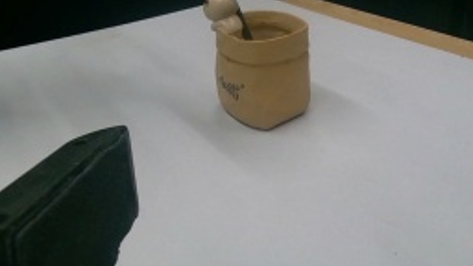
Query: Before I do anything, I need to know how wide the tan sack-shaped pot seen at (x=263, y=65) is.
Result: Around 0.074 meters.
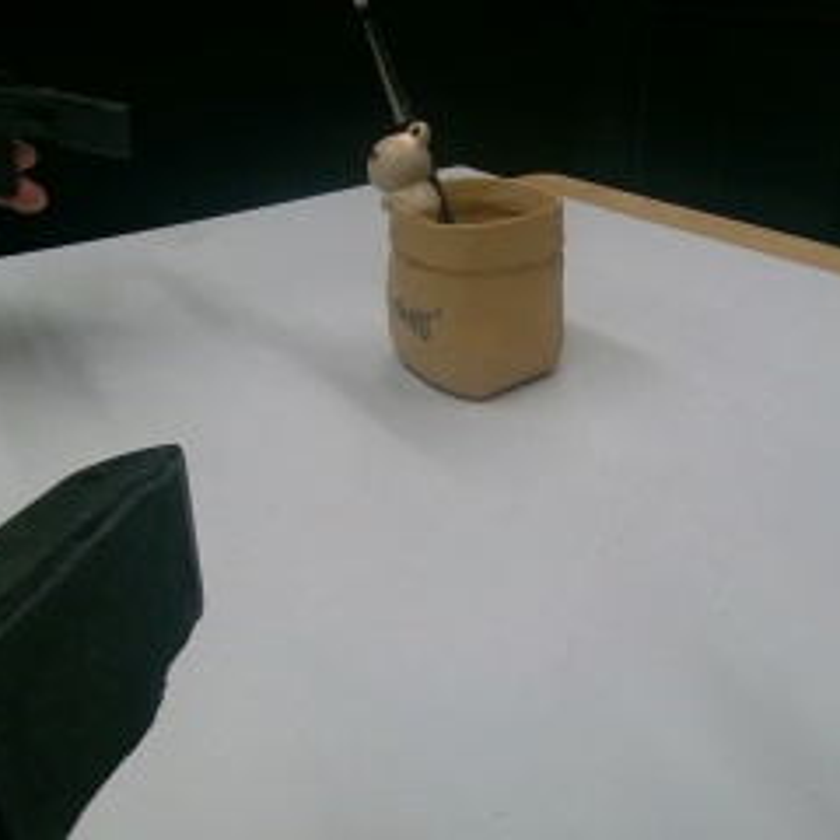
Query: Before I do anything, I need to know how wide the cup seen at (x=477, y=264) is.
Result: Around 0.077 meters.
